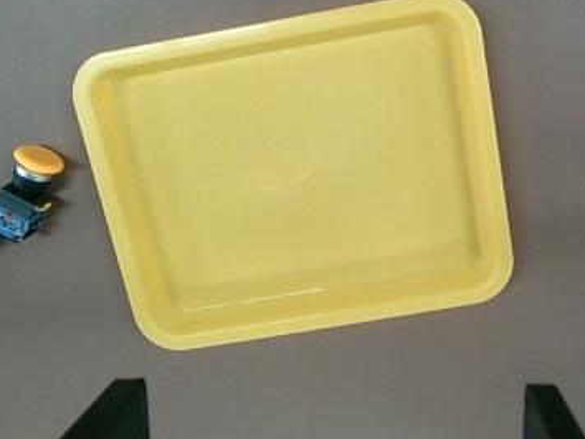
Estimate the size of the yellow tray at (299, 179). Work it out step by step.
Real size: about 32.9 cm
Opposite edges: (103, 206), (495, 140)
Apparent size = sqrt((495 - 103)^2 + (206 - 140)^2) = 398 px
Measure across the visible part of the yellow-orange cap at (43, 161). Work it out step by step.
Real size: about 4.1 cm
Opposite edges: (14, 152), (64, 168)
Apparent size = sqrt((64 - 14)^2 + (168 - 152)^2) = 52 px
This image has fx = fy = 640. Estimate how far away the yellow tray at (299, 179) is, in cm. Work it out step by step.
Distance from the camera = focal length * real size / apparent size = 640 * 32.9 / 398 = 52.9 cm
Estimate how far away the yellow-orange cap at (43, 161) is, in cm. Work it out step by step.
Distance from the camera = focal length * real size / apparent size = 640 * 4.1 / 52 = 50.5 cm
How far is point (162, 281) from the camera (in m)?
0.58
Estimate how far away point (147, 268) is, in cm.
55.9
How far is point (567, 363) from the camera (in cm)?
59.5
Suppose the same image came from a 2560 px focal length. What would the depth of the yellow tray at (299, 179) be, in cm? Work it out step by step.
Distance from the camera = focal length * real size / apparent size = 2560 * 32.9 / 398 = 211.6 cm
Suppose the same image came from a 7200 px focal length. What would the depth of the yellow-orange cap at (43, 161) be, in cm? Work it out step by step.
Distance from the camera = focal length * real size / apparent size = 7200 * 4.1 / 52 = 567.7 cm
